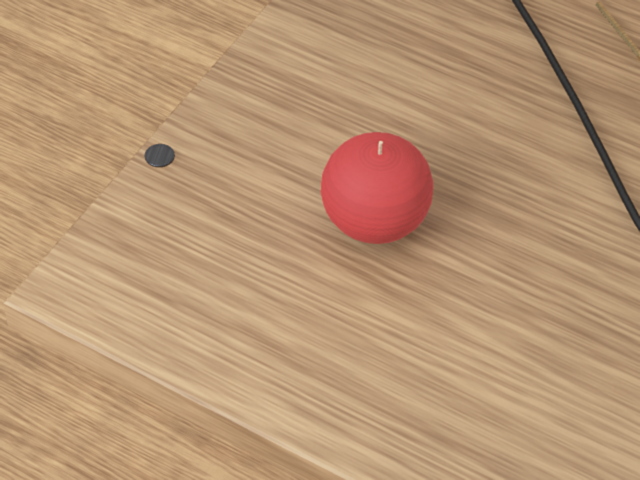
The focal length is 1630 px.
Prompt: Find the distance between the coin seen at x=159, y=155 and the camera.
Response: 113.4 cm

Prompt: Tell me the distance from the viewpoint to the spot at x=556, y=203.
Response: 111.9 cm

Prompt: Give the depth of the spot at x=455, y=402 relative to the camera.
Response: 101.6 cm

Prompt: Tell me the distance from the viewpoint to the spot at x=381, y=240.
Response: 106.6 cm

Prompt: What's the range from the camera to the spot at x=628, y=205?
Response: 111.3 cm

